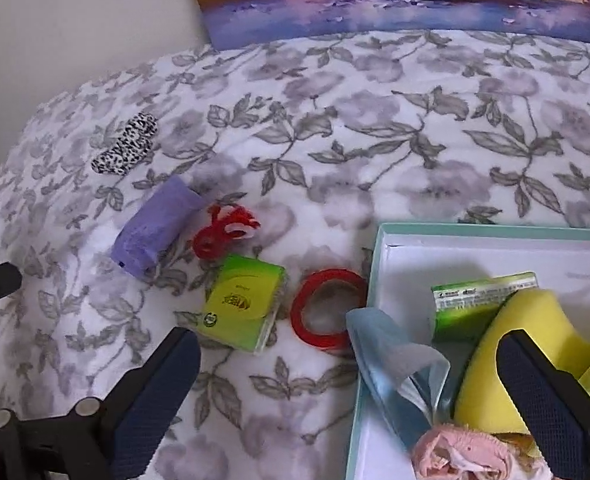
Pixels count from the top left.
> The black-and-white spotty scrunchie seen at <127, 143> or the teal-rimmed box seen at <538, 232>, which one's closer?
teal-rimmed box
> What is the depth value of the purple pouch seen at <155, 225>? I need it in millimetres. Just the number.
292
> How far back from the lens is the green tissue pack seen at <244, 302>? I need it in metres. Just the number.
0.245
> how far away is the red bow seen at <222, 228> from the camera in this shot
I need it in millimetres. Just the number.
282
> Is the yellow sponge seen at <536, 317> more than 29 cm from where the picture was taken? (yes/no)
No
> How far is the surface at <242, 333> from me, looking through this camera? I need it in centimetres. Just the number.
23.6
